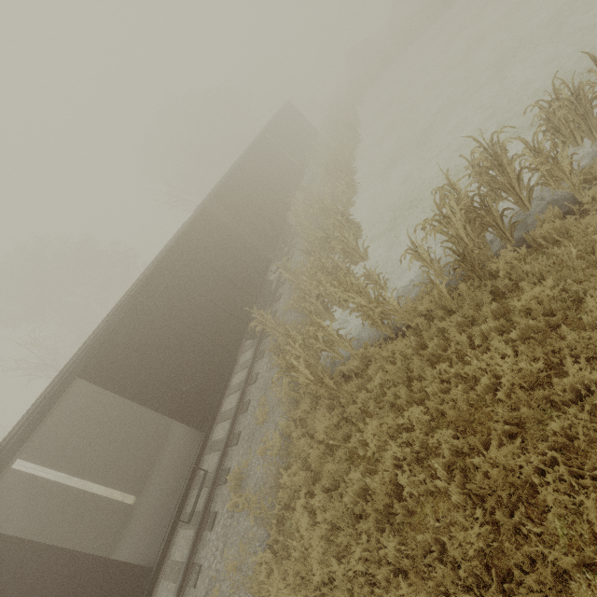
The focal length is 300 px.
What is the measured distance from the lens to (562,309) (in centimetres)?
475

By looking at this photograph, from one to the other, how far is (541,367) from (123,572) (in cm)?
827

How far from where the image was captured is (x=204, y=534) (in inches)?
300

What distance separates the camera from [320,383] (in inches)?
275

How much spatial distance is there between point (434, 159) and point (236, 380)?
12.0 meters

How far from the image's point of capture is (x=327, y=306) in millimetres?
10508

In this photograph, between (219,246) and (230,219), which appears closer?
(219,246)

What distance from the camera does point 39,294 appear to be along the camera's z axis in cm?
2755

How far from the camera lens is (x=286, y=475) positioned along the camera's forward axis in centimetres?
706

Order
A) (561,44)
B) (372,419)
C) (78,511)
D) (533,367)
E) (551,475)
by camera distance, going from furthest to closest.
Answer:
(561,44), (78,511), (372,419), (533,367), (551,475)

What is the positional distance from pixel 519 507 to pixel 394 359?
10.2 feet

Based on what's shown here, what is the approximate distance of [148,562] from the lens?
6.42 meters

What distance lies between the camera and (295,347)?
8.77 metres

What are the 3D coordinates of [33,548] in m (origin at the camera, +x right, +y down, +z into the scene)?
(-4.65, 4.37, 5.23)

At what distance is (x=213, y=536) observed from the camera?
287 inches

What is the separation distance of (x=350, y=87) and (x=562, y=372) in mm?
34587

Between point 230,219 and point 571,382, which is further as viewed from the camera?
point 230,219

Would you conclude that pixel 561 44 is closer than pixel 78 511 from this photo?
No

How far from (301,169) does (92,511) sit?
20.3m

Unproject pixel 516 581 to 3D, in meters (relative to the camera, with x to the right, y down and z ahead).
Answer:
(2.51, 3.26, 3.44)

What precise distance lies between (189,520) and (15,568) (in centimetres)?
291

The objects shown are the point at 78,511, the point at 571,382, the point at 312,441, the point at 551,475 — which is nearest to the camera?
the point at 551,475
